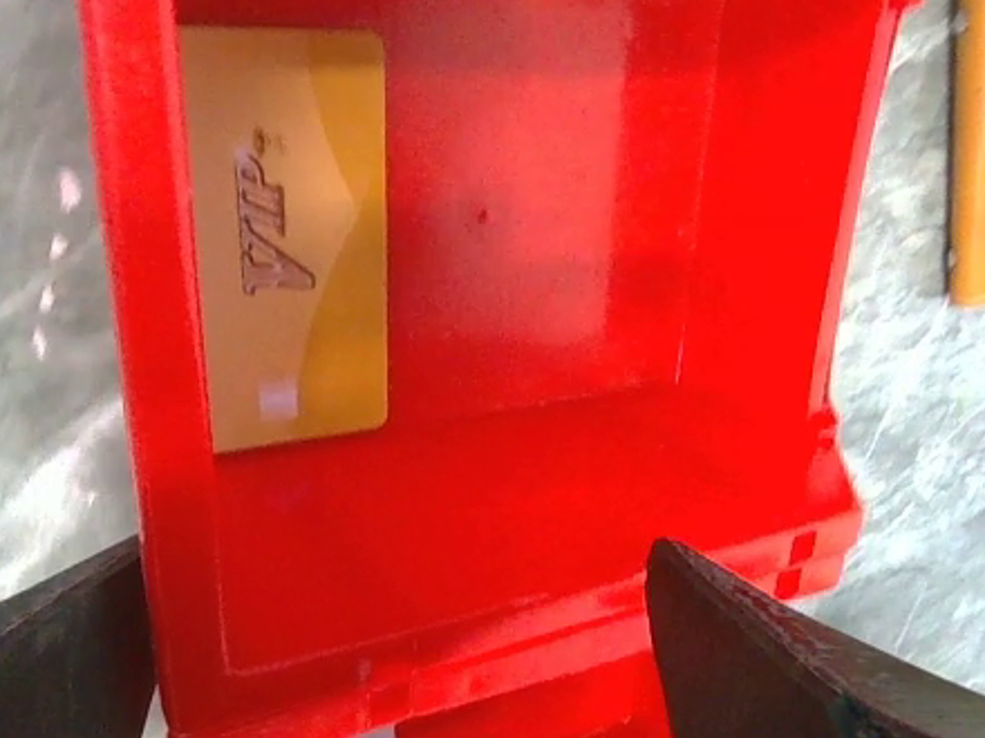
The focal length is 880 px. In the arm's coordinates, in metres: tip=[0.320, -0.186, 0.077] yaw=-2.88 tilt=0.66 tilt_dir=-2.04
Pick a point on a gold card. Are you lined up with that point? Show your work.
Gold card: pixel (283, 101)
Spot straight below the gripper: (415, 528)
Gap right in the picture ≈ -0.009 m
Gap up in the picture ≈ 0.073 m
Picture right, in the arm's axes = (cos(yaw), sin(yaw)) = (cos(-2.88), sin(-2.88)) = (-0.966, -0.259)
Picture up, in the arm's axes = (-sin(yaw), cos(yaw)) = (0.259, -0.966)
Move = gap right × picture right + gap up × picture up = -0.009 × (-0.966, -0.259) + 0.073 × (0.259, -0.966) = (0.028, -0.068) m
Goal = tip + move = (0.320, -0.186) + (0.028, -0.068) = (0.348, -0.254) m
Distance to move = √(0.028² + (-0.068)²) = 0.074 m
Lined up (within 0.02 m)? 0.074 ≥ 0.02, so no
